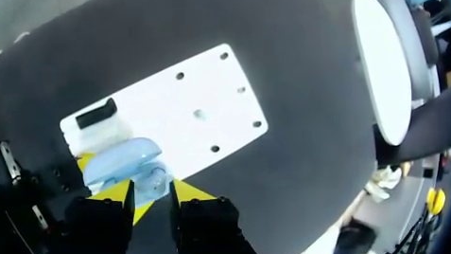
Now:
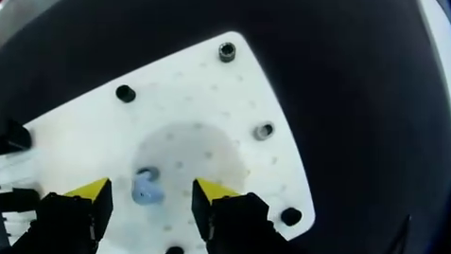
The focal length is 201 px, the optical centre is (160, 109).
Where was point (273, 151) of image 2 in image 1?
[246, 98]
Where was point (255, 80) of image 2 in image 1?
[236, 69]
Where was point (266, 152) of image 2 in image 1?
[243, 99]
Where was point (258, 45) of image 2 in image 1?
[236, 51]
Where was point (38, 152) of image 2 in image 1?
[120, 116]
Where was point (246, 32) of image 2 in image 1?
[230, 44]
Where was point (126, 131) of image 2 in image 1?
[183, 94]
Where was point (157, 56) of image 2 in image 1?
[189, 55]
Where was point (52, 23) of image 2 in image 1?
[94, 22]
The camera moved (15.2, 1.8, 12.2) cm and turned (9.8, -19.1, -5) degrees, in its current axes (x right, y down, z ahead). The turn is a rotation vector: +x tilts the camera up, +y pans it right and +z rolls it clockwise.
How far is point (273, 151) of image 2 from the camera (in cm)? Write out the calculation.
Same point in image 1: (246, 98)
Lens distortion: too large to triangulate
Estimated depth ≈ 10.9 cm
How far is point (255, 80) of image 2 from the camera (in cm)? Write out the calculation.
Same point in image 1: (236, 69)
Lens distortion: too large to triangulate
Estimated depth ≈ 12.5 cm
